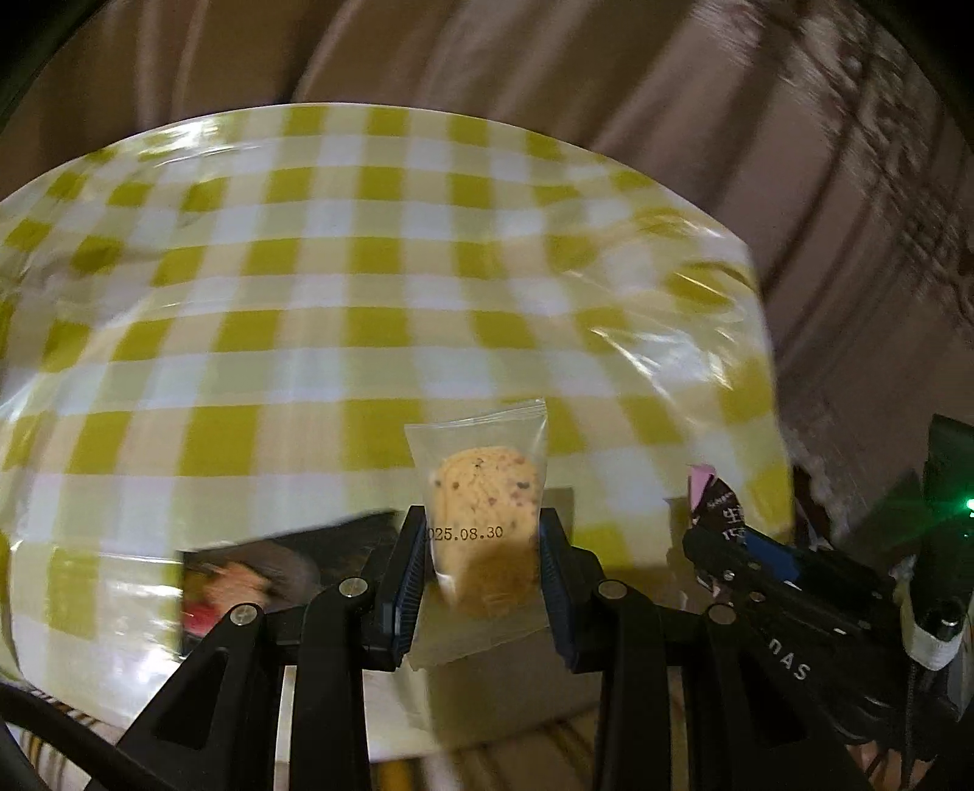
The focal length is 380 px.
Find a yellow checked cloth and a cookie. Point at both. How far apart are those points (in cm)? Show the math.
Yellow checked cloth: at (235, 303), depth: about 27.3 cm
Cookie: at (485, 498), depth: about 11.2 cm
Gap in the image plane: about 25.6 cm
Depth gap = 27.3 - 11.2 = 16.1 cm
Straight-line distance = sqrt(gap in the image plane^2 + depth gap^2) = sqrt(25.6^2 + 16.1^2) = 30.2 cm
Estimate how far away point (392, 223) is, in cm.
36.7
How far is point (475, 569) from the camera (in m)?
0.101
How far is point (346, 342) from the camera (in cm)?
27.7
